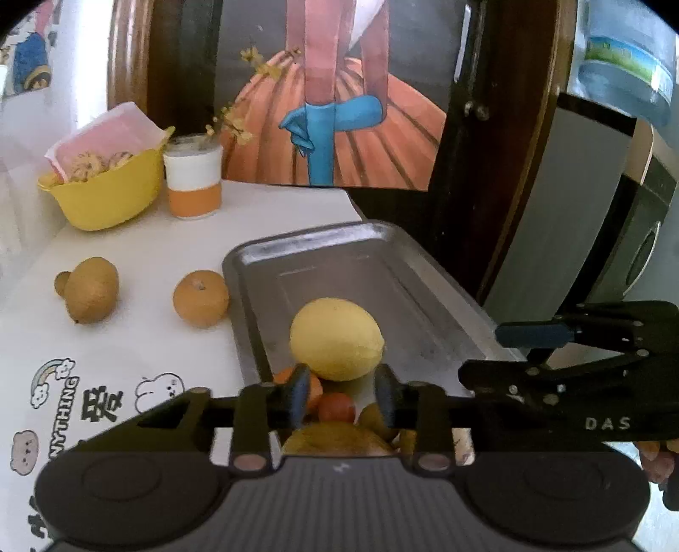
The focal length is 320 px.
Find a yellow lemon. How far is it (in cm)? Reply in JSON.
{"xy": [338, 339], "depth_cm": 19.5}
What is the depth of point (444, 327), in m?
0.27
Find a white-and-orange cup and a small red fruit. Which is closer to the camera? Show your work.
White-and-orange cup: at (194, 183), depth ≈ 36.1 cm
Small red fruit: at (336, 408), depth ≈ 18.4 cm
Comparison: 18.4 < 36.1
Answer: small red fruit
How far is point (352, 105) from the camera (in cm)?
67.1
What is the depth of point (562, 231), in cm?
57.1
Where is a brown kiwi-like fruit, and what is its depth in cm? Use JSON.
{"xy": [91, 290], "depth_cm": 20.5}
